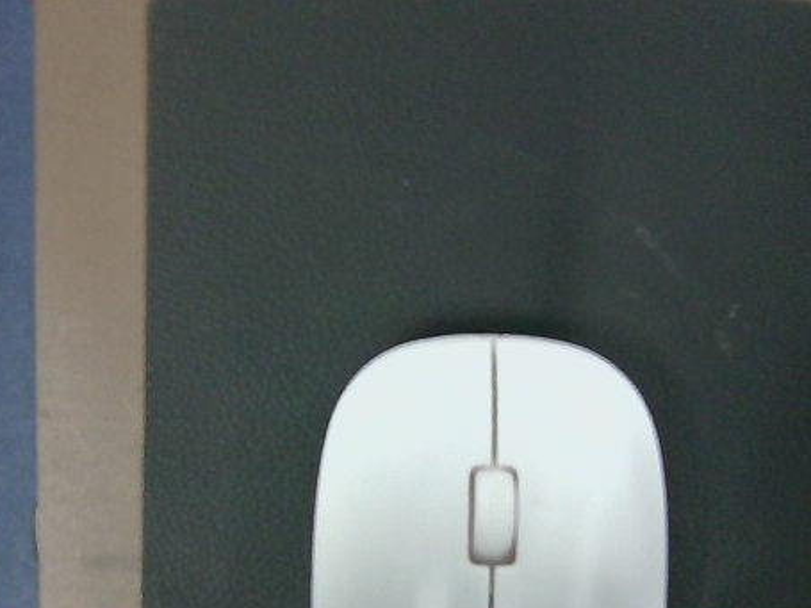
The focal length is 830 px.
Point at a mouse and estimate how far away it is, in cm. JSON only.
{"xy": [492, 523], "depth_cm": 13.2}
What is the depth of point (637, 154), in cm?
14.0
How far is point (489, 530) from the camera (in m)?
0.132
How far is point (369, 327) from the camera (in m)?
0.147
